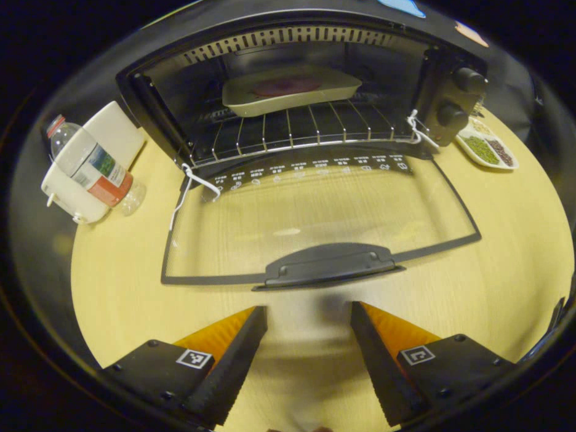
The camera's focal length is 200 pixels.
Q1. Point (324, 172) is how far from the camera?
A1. 226 millimetres

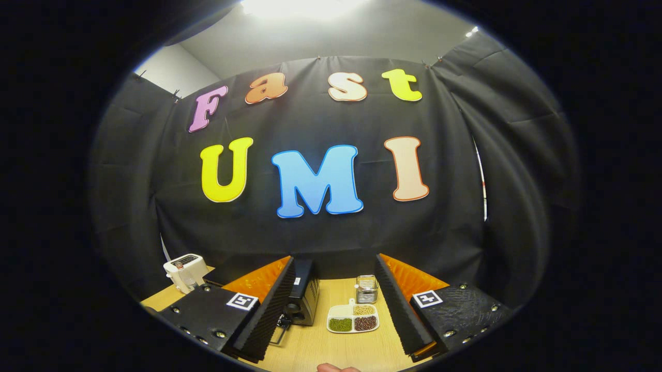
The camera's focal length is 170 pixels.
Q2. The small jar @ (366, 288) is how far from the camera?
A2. 469 millimetres

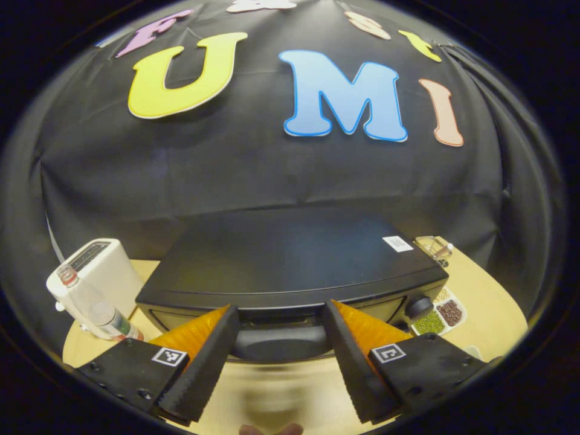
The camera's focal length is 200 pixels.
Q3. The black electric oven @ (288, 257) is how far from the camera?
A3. 216 millimetres

